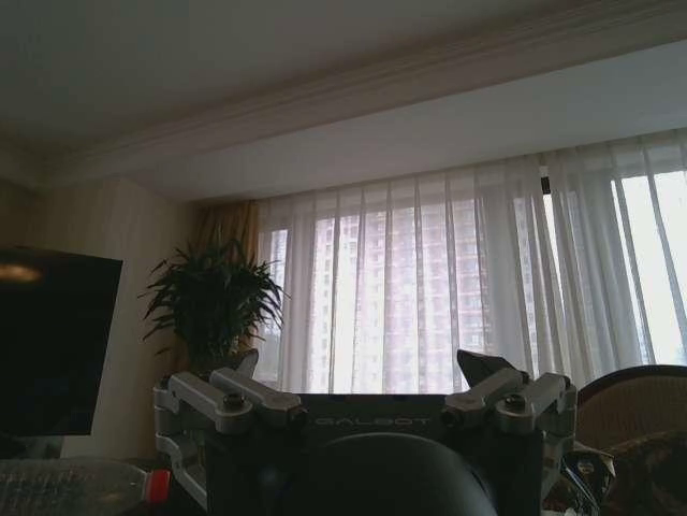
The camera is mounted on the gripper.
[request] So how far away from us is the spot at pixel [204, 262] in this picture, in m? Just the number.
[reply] 2.194
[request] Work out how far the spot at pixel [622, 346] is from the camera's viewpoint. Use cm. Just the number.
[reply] 206.3
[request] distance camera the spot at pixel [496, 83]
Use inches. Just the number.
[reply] 70.0
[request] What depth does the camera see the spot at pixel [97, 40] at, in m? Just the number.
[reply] 1.909
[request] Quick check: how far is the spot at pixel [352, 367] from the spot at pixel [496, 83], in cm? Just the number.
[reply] 170.5
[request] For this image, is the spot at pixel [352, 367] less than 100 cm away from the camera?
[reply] No.
